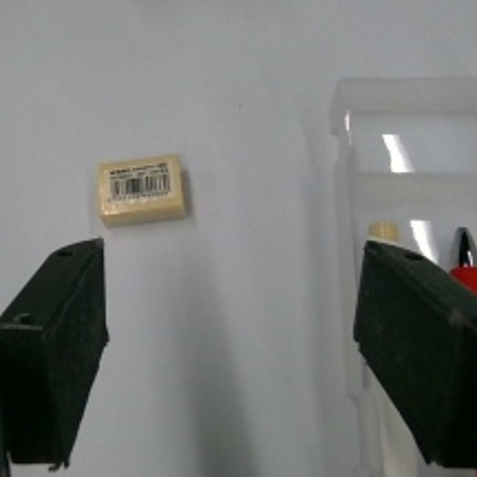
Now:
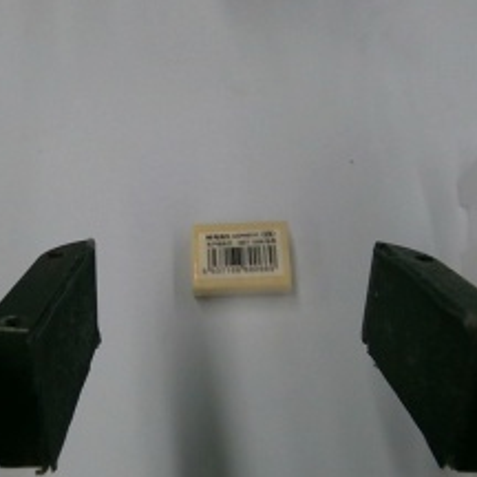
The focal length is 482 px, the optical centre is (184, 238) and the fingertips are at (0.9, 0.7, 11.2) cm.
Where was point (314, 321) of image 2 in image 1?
[210, 238]
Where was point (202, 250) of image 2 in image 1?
[106, 184]
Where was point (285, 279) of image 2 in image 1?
[179, 200]
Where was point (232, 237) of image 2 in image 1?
[132, 170]
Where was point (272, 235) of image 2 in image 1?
[165, 165]
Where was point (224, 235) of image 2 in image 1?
[125, 169]
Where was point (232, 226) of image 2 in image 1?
[132, 162]
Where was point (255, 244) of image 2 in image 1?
[151, 174]
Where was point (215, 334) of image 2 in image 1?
[124, 257]
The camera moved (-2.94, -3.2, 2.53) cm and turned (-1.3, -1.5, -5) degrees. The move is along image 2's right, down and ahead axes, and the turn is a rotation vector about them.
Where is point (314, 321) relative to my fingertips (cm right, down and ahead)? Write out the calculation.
In image 1: (210, 238)
Lens distortion: small
Corrected for the turn = (210, 238) rotated by (1.3, 1.5, 5) degrees = (223, 230)
Disparity in x = 223 − 314 = -91 px
Pixels from centre = 223 − 184 = 39 px
Depth = (focal length × move right − pixels from centre × move ahead) ÷ disparity = (482 × (-2.94) − 39 × 2.53) ÷ (-91) = (-1417.08 − 98.67) ÷ (-91) = -1515.75 ÷ (-91) = 16.7 cm
Right of the camera = (x − centre x) × depth ÷ focal length = (314 − 184) × 16.7 ÷ 482 = 4.5 cm
Down from the camera = (y − centre y) × depth ÷ focal length = (321 − 238) × 16.7 ÷ 482 = 2.9 cm
Offset = (right, down, depth) − fingertips = (4.5, 2.9, 16.7) − (0.9, 0.7, 11.2) = (3.6, 2.2, 5.5) cm
Between the fingers? no
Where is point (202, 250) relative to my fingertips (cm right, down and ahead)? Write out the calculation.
In image 1: (106, 184)
Lens distortion: small
Corrected for the turn = (106, 184) rotated by (1.3, 1.5, 5) degrees = (124, 167)
Disparity in y = 167 − 250 = -83 px
Pixels from centre = 167 − 238 = -71 px
Depth = (focal length × move down − pixels from centre × move ahead) ÷ disparity = (482 × (-3.2) − (-71) × 2.53) ÷ (-83) = (-1542.4 − (-179.63)) ÷ (-83) = -1362.77 ÷ (-83) = 16.4 cm
Right of the camera = (x − centre x) × depth ÷ focal length = (202 − 184) × 16.4 ÷ 482 = 0.6 cm
Down from the camera = (y − centre y) × depth ÷ focal length = (250 − 238) × 16.4 ÷ 482 = 0.4 cm
Offset = (right, down, depth) − fingertips = (0.6, 0.4, 16.4) − (0.9, 0.7, 11.2) = (-0.3, -0.3, 5.2) cm
Between the fingers? no
